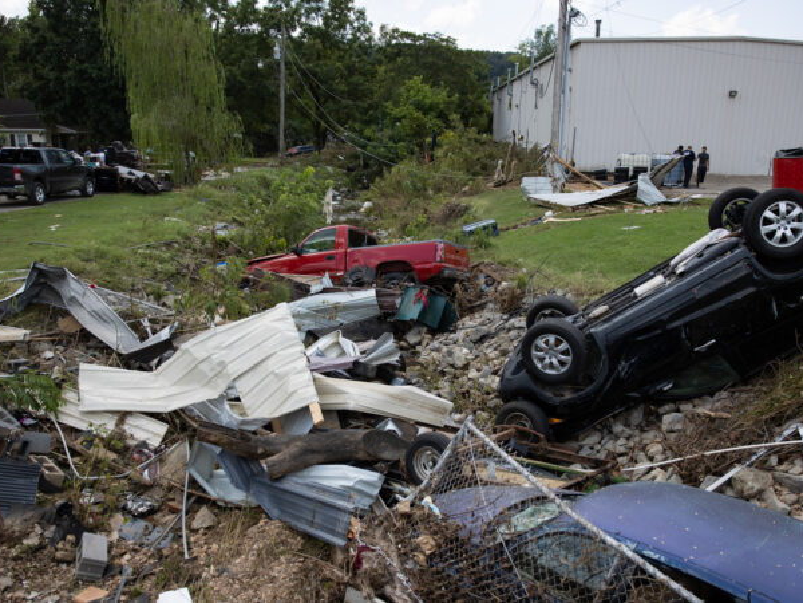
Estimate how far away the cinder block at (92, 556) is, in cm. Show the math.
Opposite edges: (96, 533), (89, 581)
Actual span: about 37.3 cm
Span in pixels = sqrt((96 - 89)^2 + (581 - 533)^2) = 49 px
Focal length: about 620 px
Distance from the camera = focal length * actual span / span in pixels = 620 * 37.3 / 49 = 472.0 cm
